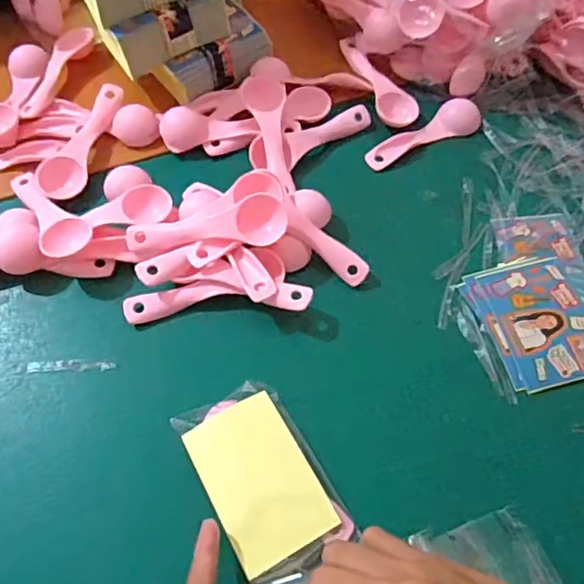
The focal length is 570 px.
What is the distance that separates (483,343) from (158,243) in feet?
0.785

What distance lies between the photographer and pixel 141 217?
1.409 feet

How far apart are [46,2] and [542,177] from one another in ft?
1.505

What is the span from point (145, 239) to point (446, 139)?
26.8 cm

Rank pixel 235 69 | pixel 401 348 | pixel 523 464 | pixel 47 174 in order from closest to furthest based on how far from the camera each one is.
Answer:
pixel 523 464 → pixel 401 348 → pixel 47 174 → pixel 235 69

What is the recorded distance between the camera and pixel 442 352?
0.398 m

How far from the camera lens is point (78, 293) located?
41.3 cm

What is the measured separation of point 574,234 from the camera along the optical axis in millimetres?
450

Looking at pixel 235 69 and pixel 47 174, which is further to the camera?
pixel 235 69

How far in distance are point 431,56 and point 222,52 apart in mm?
179

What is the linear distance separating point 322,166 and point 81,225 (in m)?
0.195

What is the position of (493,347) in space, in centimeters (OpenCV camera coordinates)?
(14.0, 3.9, 39.8)

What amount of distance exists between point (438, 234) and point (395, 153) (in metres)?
0.081

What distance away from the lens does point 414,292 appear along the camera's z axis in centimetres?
42.2

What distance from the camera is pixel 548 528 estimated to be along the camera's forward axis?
13.41 inches

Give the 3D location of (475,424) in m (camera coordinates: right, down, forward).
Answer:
(0.120, 0.087, 0.376)

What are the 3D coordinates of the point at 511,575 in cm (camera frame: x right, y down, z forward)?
(12.5, 16.2, 32.9)

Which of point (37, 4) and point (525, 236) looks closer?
point (525, 236)

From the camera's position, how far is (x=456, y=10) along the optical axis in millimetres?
463

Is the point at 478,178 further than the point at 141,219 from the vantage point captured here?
Yes

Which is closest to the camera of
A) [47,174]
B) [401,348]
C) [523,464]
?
[523,464]

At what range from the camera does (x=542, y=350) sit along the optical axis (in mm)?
395

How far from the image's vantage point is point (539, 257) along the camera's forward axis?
433 mm
